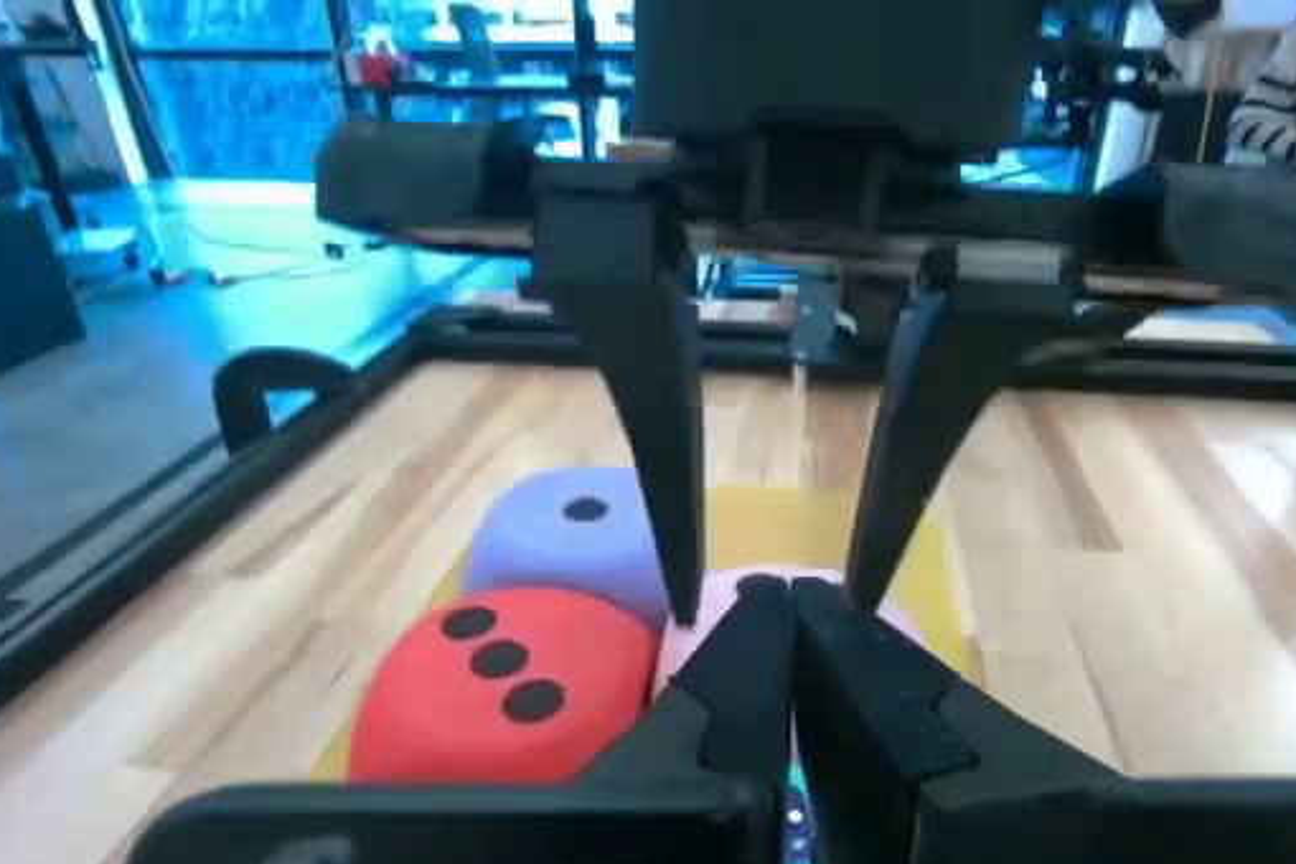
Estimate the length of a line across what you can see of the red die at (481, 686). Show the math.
True size ~ 7.9 cm
Edges: (369, 686), (646, 686)
Size in pixels = 646 - 369 = 277 px
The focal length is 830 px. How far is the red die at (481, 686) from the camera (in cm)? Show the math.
Depth = focal length * true size / size in pixels = 830 * 7.9 / 277 = 23.7 cm
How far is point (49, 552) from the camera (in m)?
1.927
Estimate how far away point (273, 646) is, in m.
0.369
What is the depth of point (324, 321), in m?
3.348
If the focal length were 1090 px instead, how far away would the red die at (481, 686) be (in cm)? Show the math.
Depth = focal length * true size / size in pixels = 1090 * 7.9 / 277 = 31.1 cm
